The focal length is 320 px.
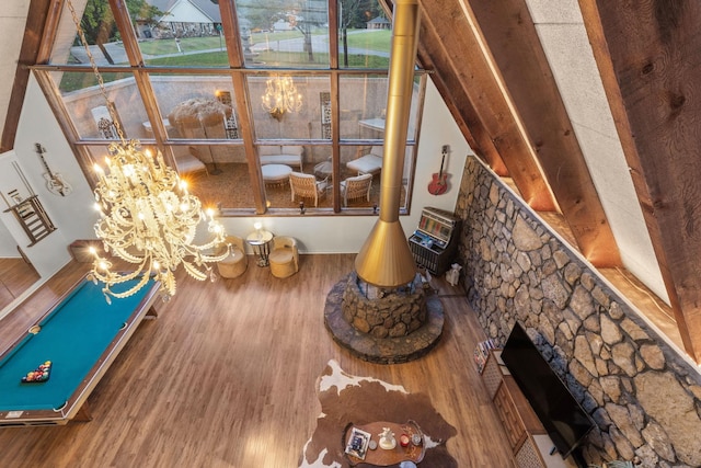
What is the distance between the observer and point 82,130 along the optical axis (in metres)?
5.15

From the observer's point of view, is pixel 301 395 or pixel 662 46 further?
pixel 301 395

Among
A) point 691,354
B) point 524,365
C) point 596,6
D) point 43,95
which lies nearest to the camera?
point 596,6

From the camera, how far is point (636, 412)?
2.37m

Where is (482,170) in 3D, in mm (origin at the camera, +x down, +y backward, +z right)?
(-972, -4918, 2020)

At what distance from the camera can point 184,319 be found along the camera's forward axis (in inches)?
194

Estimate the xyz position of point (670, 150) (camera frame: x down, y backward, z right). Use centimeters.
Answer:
(-29, -112, 112)

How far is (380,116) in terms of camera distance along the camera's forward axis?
5.23 metres

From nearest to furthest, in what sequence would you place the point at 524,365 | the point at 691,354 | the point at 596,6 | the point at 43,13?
the point at 596,6 < the point at 691,354 < the point at 524,365 < the point at 43,13

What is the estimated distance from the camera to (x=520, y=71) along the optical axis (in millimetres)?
1927

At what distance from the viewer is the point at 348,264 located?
607 cm

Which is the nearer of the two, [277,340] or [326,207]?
[277,340]

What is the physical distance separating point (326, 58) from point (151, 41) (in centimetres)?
240

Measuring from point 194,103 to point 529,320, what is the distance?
552 cm

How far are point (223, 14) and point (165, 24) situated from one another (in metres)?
0.91

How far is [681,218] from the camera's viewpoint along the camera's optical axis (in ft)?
4.13

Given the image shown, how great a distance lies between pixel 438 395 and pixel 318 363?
1.58 metres

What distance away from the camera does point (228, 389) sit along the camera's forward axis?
4008 millimetres

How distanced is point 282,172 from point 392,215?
309 cm

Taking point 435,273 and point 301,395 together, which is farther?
point 435,273

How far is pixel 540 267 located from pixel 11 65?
6979 mm

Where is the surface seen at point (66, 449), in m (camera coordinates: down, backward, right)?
(2.29, -3.41, -3.01)

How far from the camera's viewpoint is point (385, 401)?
3.89 metres
